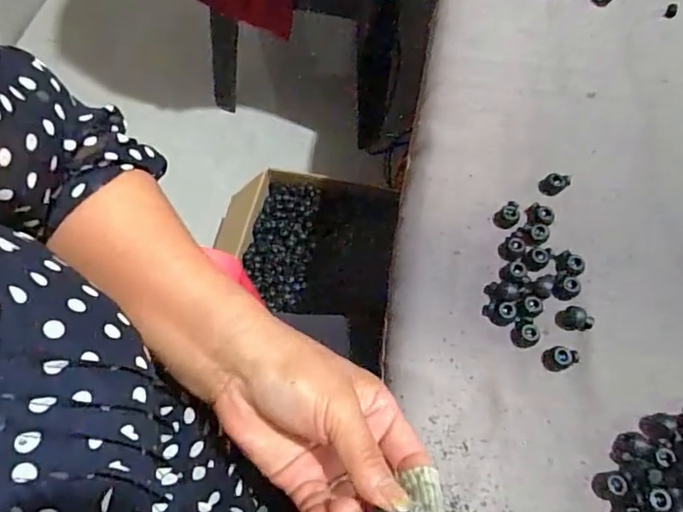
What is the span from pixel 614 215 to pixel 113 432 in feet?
1.241

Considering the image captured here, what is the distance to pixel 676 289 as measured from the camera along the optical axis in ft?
1.298

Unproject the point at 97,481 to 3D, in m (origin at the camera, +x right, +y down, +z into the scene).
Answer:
(-0.091, 0.085, 0.204)

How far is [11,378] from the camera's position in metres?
0.194

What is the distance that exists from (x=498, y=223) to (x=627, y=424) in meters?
0.161

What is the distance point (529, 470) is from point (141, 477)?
9.20 inches

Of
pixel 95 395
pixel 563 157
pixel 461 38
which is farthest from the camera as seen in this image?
pixel 461 38

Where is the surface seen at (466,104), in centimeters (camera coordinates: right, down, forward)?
(10.6, -12.9, 46.5)

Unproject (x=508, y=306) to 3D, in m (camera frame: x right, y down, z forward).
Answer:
(0.115, 0.035, 0.375)

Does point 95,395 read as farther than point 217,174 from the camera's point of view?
No

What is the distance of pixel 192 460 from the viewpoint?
0.308 metres

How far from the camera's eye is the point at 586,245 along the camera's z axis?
40.3 cm

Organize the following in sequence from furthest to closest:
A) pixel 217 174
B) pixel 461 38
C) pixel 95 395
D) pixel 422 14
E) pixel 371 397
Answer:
1. pixel 217 174
2. pixel 422 14
3. pixel 461 38
4. pixel 371 397
5. pixel 95 395

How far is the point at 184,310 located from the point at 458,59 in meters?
0.342

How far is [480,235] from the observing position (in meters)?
0.409

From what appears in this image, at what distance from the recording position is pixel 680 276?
40.0 centimetres

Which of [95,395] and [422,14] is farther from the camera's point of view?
[422,14]

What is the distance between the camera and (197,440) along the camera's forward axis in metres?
0.316

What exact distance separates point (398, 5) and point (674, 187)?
565 mm

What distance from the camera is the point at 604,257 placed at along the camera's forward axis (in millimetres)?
401

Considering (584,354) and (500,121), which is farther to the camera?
(500,121)

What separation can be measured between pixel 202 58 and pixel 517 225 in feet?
3.796

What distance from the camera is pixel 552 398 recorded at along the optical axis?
1.179ft
